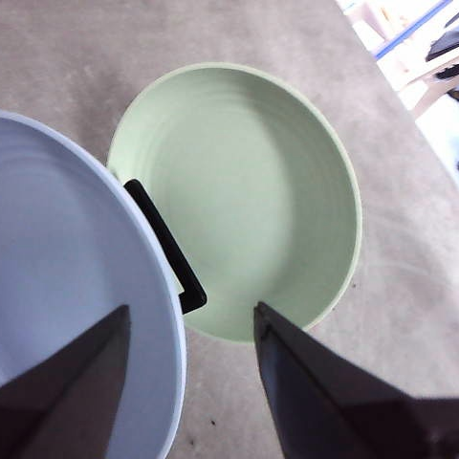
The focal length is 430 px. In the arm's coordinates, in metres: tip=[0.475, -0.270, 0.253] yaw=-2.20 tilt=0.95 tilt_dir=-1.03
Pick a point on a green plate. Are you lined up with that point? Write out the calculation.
Green plate: at (252, 191)
Going straight down, the gripper lands at: (37, 408)
Error right in the image ≈ 0.103 m
Error up in the image ≈ 0.138 m
Image right, in the arm's axes = (cos(yaw), sin(yaw)) = (cos(-2.20), sin(-2.20)) = (-0.589, -0.808)
Image up, in the arm's axes = (-sin(yaw), cos(yaw)) = (0.808, -0.589)
Move = error right · image right + error up · image up = 0.103 · (-0.589, -0.808) + 0.138 · (0.808, -0.589) = (0.051, -0.165) m
Target = tip + move = (0.475, -0.270) + (0.051, -0.165) = (0.526, -0.435) m
Length of the move = √(0.051² + (-0.165)²) = 0.173 m
Lined up (within 0.02 m)? 0.173 ≥ 0.02, so no
